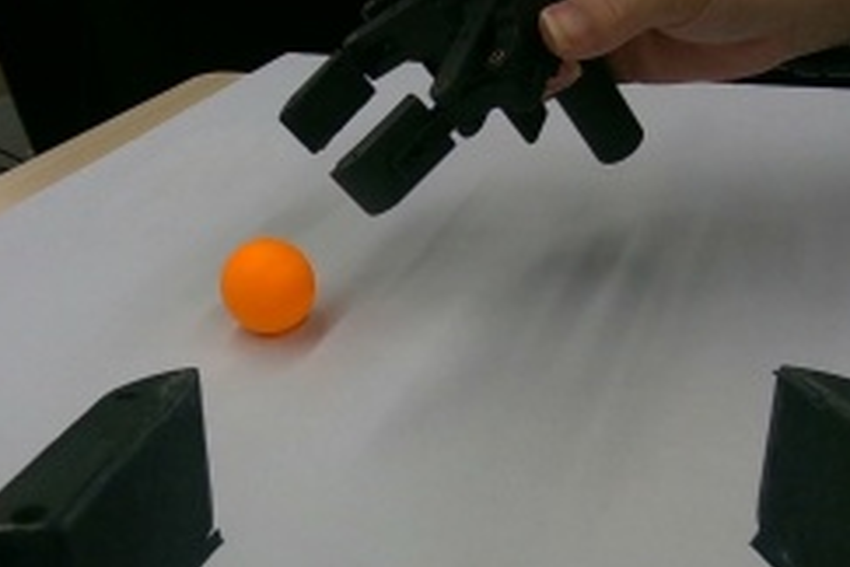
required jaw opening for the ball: 1.5 inches
